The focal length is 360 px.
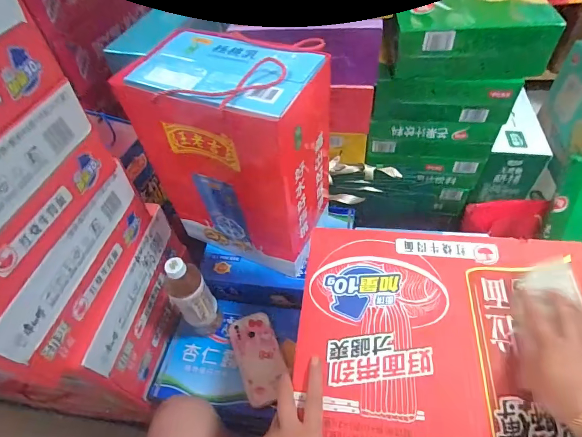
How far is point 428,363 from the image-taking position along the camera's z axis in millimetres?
436

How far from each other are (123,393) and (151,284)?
185mm

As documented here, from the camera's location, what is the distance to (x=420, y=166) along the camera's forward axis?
0.841m

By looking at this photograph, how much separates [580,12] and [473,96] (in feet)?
4.241

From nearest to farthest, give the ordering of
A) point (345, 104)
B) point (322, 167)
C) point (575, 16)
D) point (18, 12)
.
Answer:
point (18, 12), point (322, 167), point (345, 104), point (575, 16)

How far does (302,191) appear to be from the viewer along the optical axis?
58.6 centimetres

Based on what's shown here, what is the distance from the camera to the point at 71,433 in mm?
1355

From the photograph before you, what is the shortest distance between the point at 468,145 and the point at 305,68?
461 millimetres

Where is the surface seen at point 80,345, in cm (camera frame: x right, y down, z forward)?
(-30.6, 18.6, 52.8)

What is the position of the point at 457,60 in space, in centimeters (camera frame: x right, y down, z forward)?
(29.6, -28.2, 64.5)

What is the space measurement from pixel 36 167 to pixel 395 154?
0.674 meters

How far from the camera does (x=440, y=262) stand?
1.699 feet

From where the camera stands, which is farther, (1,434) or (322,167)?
(1,434)

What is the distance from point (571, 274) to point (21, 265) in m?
0.687

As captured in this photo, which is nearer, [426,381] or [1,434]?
[426,381]

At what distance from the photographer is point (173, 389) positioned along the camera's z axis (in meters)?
0.663

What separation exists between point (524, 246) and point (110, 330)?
0.625 metres

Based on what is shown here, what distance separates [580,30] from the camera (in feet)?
4.903

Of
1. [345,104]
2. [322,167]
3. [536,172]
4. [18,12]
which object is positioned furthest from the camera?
[536,172]

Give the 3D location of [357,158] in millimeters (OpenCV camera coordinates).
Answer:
(153, -138, 837)

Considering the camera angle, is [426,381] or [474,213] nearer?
[426,381]

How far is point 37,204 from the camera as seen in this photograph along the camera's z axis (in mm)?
424

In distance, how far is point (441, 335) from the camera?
454mm
